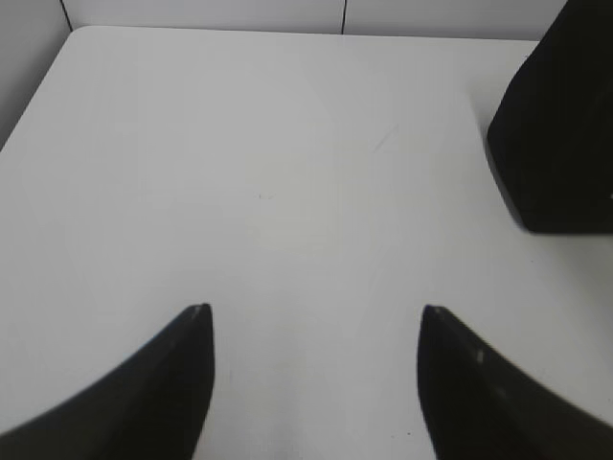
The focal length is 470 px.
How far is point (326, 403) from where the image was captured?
0.333 meters

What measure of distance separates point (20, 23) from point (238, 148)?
306 millimetres

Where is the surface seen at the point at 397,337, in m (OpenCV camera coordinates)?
(0.072, 0.097, 0.371)

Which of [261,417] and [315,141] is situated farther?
[315,141]

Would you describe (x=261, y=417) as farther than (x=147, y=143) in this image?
No

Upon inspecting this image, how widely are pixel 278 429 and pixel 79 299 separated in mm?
187

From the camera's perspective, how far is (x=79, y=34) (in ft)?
2.105

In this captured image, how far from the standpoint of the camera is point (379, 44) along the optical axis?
0.669 meters

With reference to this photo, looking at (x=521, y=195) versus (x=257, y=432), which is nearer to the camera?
(x=257, y=432)

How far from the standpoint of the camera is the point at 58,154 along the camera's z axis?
48.4 centimetres

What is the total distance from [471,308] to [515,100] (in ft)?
0.739

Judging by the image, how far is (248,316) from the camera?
0.374 m

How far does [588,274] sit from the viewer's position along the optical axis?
422 millimetres

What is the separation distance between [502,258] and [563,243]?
0.066 meters

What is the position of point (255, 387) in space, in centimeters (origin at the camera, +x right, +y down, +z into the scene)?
(-3.7, 12.4, 33.8)

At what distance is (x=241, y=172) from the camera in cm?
48.3

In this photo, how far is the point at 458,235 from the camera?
0.444 meters

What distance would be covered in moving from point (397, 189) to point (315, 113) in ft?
0.477

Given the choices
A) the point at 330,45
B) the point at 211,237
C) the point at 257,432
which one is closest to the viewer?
the point at 257,432

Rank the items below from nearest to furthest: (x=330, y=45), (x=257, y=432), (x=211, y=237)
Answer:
(x=257, y=432)
(x=211, y=237)
(x=330, y=45)

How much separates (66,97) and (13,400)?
35.5 centimetres

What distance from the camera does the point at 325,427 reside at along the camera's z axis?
323mm

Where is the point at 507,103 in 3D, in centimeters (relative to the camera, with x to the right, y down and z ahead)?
(21.3, -11.8, 50.4)
